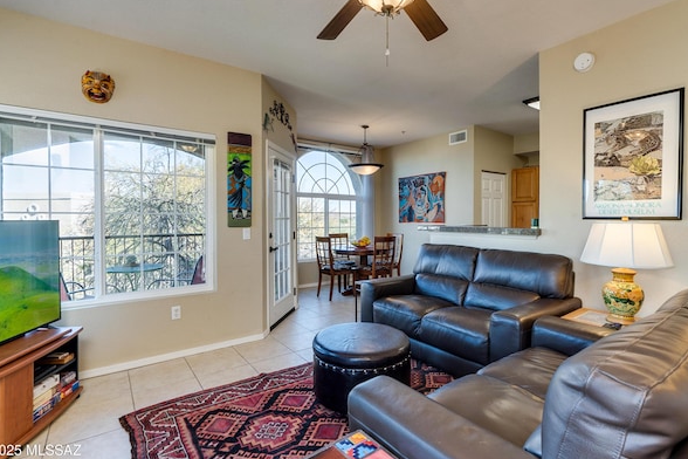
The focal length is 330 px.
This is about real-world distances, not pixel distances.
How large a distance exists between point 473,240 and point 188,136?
118 inches

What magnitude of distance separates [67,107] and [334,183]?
4.43 m

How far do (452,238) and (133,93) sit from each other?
11.1ft

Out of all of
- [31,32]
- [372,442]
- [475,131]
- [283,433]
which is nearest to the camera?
[372,442]

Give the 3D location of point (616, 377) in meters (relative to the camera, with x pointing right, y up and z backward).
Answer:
(0.55, -0.30, -0.66)

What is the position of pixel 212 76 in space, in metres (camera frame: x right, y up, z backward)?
(-1.24, 1.45, -3.13)

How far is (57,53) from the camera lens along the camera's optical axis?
2.54 metres

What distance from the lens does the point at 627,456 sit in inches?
24.7

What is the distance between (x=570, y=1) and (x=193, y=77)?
306 centimetres

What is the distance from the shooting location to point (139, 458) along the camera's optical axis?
177 centimetres

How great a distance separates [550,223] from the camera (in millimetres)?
2841

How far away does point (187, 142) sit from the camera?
306 centimetres

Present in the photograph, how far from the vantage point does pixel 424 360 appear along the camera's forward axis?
9.07 ft

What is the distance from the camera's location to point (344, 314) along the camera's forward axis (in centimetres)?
432

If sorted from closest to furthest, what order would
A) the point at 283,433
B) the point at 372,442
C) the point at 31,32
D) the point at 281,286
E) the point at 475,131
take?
the point at 372,442, the point at 283,433, the point at 31,32, the point at 281,286, the point at 475,131

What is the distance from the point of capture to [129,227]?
2.90 metres

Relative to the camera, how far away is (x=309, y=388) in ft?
8.01

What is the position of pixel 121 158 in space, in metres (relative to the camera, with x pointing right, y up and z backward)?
(-1.88, 0.60, -2.84)

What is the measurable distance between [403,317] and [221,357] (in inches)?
65.3

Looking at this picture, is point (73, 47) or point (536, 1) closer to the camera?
point (536, 1)

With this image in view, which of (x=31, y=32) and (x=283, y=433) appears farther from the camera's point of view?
(x=31, y=32)

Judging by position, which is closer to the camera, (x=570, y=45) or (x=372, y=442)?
(x=372, y=442)

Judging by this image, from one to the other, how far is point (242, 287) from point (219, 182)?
107cm
